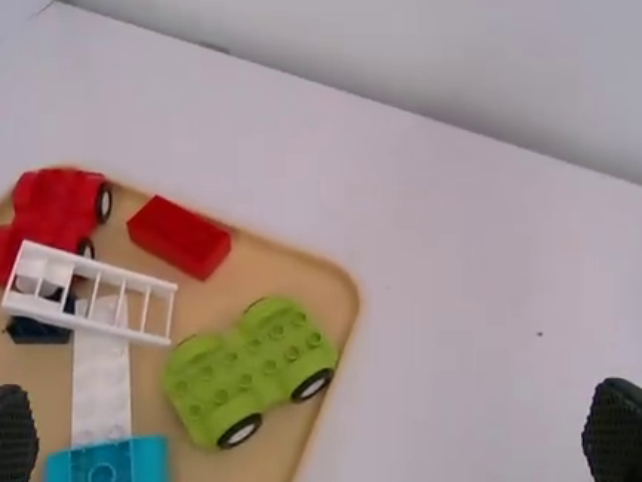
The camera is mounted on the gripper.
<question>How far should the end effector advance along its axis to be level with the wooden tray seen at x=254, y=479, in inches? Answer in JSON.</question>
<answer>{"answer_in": 5.8}</answer>
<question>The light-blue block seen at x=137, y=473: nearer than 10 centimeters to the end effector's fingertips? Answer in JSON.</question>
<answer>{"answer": false}</answer>
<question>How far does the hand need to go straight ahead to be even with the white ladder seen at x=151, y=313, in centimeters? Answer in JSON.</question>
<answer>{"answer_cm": 23.0}</answer>
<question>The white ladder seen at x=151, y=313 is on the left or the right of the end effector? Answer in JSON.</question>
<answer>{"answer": "left"}</answer>
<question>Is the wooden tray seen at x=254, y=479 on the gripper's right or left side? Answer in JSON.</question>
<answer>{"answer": "left"}</answer>
